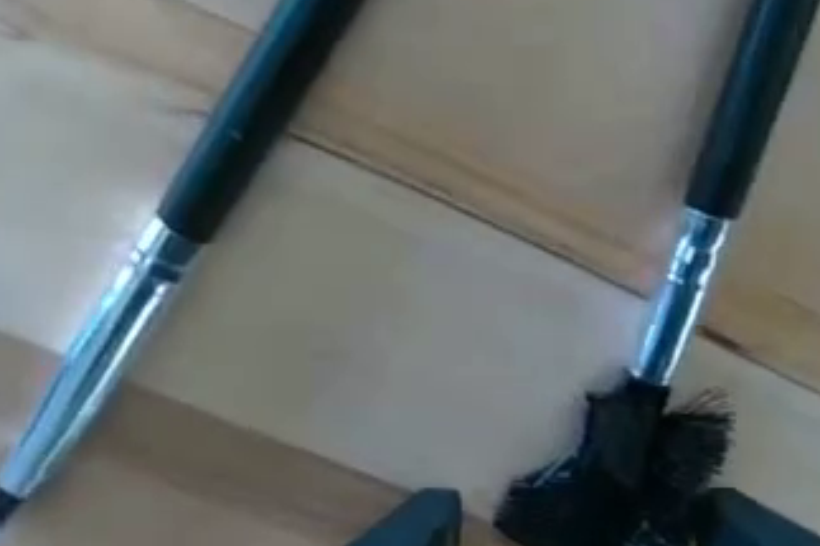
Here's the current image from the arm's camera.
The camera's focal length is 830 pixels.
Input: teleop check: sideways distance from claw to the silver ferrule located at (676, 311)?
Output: 0.7 centimetres right
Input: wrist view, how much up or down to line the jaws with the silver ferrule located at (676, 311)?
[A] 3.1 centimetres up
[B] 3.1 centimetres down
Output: A
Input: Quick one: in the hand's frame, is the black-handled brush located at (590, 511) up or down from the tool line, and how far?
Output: 0.7 centimetres up
